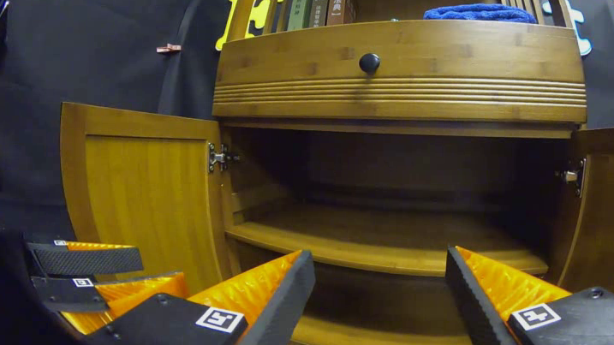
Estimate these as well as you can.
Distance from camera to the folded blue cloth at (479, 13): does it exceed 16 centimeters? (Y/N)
Y.

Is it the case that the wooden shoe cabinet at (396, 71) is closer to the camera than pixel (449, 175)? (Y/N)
Y.

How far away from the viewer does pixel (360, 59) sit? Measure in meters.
0.289 meters.

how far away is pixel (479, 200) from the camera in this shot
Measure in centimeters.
58.8 centimeters.

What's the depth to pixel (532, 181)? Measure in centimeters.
38.6 centimeters.

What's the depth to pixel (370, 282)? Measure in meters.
0.766 meters.

